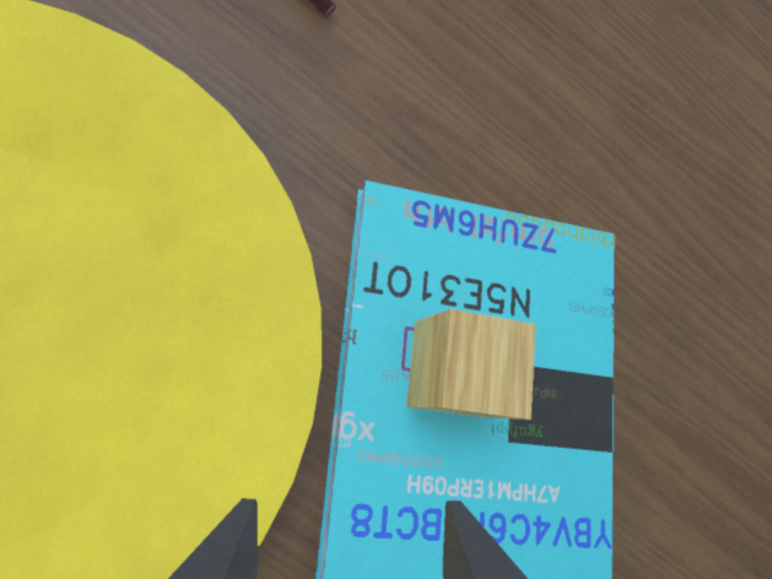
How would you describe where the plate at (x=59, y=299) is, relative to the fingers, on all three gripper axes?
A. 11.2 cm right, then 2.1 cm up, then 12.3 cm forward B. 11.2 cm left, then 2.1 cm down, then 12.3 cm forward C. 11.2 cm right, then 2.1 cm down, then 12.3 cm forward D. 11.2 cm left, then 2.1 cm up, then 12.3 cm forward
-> D. 11.2 cm left, then 2.1 cm up, then 12.3 cm forward
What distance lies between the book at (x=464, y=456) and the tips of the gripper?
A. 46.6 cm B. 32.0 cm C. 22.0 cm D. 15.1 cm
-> D. 15.1 cm
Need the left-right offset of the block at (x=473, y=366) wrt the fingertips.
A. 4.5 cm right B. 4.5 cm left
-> A. 4.5 cm right
